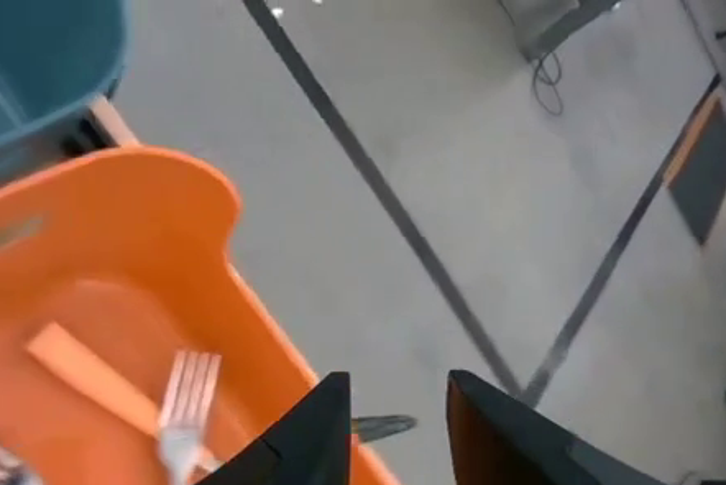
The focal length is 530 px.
Query: The orange bin at (79, 281) left of the gripper? Answer yes or no.
Result: Yes.
Query: How far away does the orange bin at (79, 281) sit from the point where this was shot in cm? Digits only.
Result: 28.0
